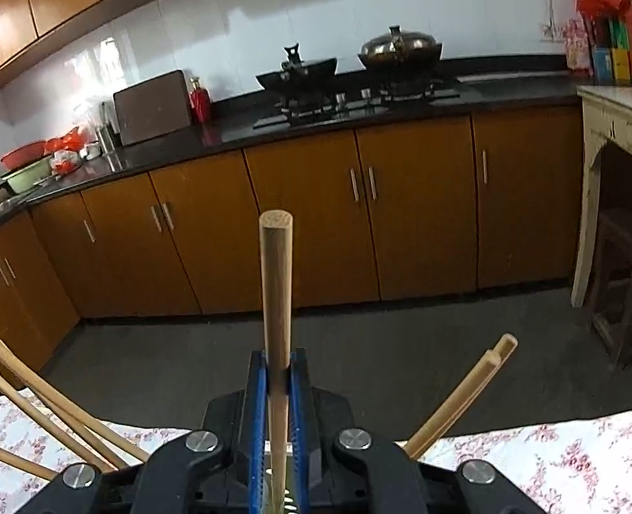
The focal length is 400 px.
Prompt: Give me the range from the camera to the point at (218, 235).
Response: That's 1.45 m.

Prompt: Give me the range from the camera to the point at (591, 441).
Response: That's 0.30 m.

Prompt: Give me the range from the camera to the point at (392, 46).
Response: That's 1.22 m.

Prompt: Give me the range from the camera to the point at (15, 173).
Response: That's 1.70 m.

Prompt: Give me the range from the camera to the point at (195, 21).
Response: That's 1.56 m.

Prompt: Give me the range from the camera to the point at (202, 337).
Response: That's 1.60 m.

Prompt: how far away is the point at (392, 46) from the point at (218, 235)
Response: Close to 0.93 m.

